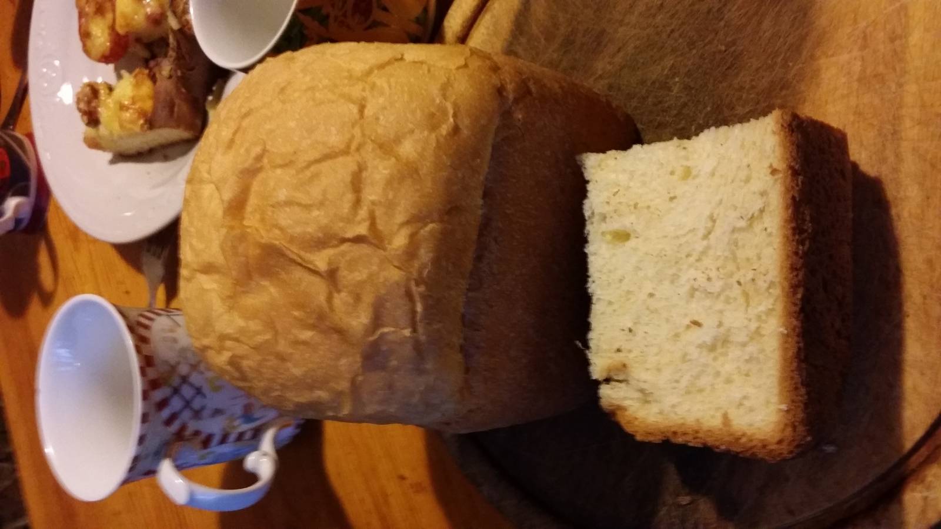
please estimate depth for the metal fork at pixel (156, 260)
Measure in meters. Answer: Roughly 0.485 meters.
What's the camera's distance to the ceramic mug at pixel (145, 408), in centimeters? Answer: Maybe 35.9 centimeters.
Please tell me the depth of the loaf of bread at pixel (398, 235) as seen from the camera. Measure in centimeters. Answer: I'd say 29.9 centimeters.
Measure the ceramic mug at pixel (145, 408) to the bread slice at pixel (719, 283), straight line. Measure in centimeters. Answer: Looks like 22.6 centimeters.
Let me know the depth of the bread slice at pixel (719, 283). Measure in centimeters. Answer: Depth: 31.1 centimeters.
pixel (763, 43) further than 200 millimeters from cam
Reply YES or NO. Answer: YES.
